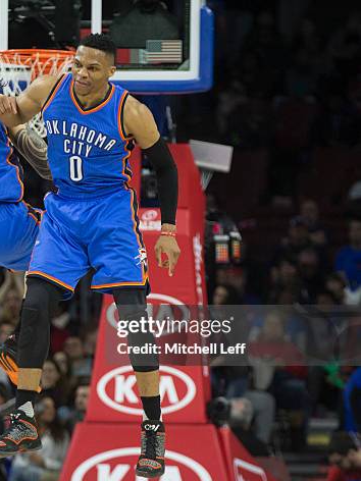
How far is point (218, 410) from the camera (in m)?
19.59
